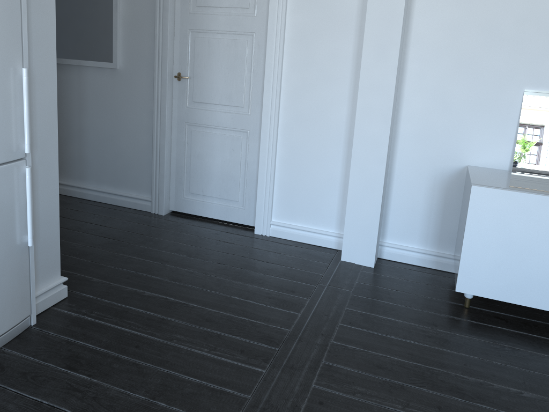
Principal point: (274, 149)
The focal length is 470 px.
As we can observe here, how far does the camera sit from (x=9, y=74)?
193 centimetres

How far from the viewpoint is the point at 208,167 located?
3.73m

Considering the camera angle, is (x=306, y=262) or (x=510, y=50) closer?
(x=510, y=50)

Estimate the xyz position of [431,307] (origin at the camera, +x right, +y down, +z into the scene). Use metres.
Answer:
(0.89, 0.89, 2.67)

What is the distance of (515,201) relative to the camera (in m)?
2.45

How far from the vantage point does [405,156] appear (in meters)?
3.15

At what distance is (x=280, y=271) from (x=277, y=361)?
2.98 ft

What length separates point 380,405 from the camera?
1.88m

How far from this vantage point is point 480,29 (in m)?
2.88

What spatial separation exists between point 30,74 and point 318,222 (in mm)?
2118

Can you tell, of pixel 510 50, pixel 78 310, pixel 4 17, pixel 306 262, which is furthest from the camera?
pixel 306 262

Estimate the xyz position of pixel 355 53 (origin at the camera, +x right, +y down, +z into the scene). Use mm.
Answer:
(543, -643, 3156)

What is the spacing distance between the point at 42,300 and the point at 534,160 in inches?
112

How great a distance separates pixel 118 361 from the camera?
6.66ft

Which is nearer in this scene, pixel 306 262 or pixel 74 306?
pixel 74 306

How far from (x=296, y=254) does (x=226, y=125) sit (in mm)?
1108

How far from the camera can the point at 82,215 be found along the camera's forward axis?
3.71 m

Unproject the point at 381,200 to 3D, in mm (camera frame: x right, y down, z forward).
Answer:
(691, 327, 3051)

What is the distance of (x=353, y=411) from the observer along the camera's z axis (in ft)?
6.02

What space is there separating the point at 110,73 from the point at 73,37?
43 cm

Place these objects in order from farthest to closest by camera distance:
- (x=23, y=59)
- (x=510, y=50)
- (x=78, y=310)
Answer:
1. (x=510, y=50)
2. (x=78, y=310)
3. (x=23, y=59)

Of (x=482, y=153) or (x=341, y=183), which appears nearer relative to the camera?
(x=482, y=153)

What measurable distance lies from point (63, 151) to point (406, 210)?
292 centimetres
